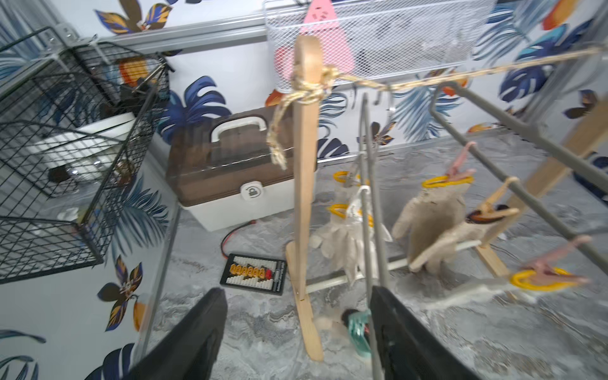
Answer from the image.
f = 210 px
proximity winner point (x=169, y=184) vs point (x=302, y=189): point (x=302, y=189)
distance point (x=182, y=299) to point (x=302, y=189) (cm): 46.3
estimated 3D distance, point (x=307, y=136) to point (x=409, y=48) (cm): 39.1
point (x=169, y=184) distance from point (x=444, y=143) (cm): 81.4
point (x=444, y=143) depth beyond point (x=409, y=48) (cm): 30.8
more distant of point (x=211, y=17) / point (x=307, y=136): point (x=211, y=17)
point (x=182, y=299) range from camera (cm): 47.8
